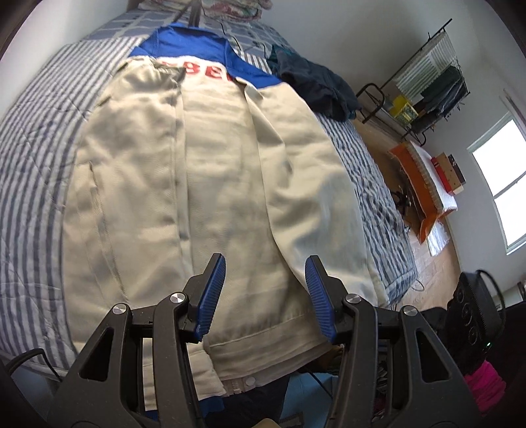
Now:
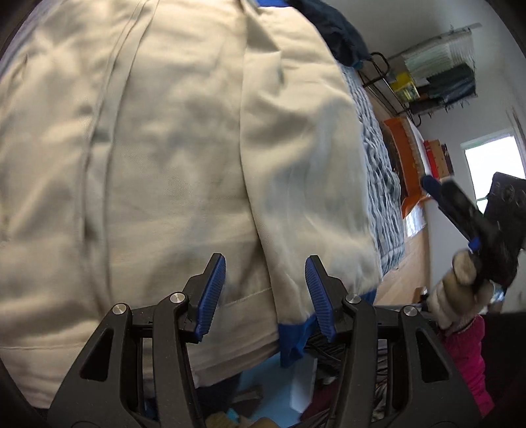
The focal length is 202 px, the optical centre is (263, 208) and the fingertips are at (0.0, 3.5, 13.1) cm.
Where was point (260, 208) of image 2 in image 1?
[293, 264]
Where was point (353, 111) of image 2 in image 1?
[346, 178]
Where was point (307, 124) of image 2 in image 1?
[313, 204]
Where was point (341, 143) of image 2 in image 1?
[339, 208]
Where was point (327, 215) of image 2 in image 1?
[334, 262]
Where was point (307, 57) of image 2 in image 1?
[305, 139]
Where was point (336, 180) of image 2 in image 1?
[338, 238]
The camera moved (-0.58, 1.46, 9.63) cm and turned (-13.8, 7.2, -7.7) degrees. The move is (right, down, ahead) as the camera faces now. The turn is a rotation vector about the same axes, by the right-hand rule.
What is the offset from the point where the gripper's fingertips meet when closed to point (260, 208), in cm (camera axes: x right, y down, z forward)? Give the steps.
Same point in image 1: (293, 264)
Lens distortion: too large to triangulate
Depth by eye ≈ 15.7 cm
Right of the camera = (x - centre x) × depth / focal length = (260 - 263) × 15.7 / 202 = -0.2 cm
Down from the camera = (y - centre y) × depth / focal length = (208 - 208) × 15.7 / 202 = 0.0 cm
From the fingertips = (right, down, depth) - fingertips = (-0.2, 0.0, 15.7) - (0.0, 3.5, 13.1) = (-0.2, -3.5, 2.6) cm
Between the fingers? no
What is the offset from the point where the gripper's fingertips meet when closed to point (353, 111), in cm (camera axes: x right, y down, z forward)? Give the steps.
Same point in image 1: (346, 178)
Lens distortion: too large to triangulate
Depth by eye ≈ 21.7 cm
Right of the camera ≈ 11.5 cm
Down from the camera ≈ -12.4 cm
From the fingertips = (right, down, depth) - fingertips = (11.5, -12.4, 21.7) - (0.0, 3.5, 13.1) = (11.5, -15.9, 8.6) cm
Between the fingers? no
